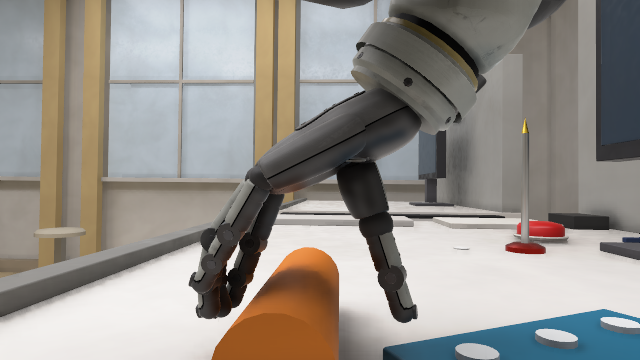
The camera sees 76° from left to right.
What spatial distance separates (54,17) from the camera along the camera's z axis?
4.01 meters

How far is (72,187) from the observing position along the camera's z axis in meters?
4.18

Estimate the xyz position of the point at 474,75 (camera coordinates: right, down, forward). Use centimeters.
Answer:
(7.1, -4.8, 19.0)

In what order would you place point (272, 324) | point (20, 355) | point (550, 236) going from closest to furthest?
point (272, 324) → point (20, 355) → point (550, 236)

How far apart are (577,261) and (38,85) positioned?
4884 mm

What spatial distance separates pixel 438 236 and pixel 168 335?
27.24 inches

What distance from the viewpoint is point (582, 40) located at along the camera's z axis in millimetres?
1211

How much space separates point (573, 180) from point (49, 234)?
14.210ft

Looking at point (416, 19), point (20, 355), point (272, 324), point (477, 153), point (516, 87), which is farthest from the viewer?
point (477, 153)

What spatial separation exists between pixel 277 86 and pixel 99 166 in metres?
1.90

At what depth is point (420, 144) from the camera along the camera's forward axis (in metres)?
2.66

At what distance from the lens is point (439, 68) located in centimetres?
17.8

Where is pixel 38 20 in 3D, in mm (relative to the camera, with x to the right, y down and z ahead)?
(-2835, -1606, 4137)

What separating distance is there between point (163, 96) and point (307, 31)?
1555 millimetres

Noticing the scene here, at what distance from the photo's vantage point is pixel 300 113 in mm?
3989

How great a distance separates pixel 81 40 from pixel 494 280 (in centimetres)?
483.3

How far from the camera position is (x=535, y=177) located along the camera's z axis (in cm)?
395.7

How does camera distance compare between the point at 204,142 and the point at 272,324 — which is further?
the point at 204,142

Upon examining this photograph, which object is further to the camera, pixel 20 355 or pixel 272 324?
pixel 20 355

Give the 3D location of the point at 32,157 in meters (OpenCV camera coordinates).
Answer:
(-2.878, -0.225, 4.113)

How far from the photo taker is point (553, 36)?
3929mm

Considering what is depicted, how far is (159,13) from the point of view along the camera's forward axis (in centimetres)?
407.7

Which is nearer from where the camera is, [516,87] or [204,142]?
[516,87]
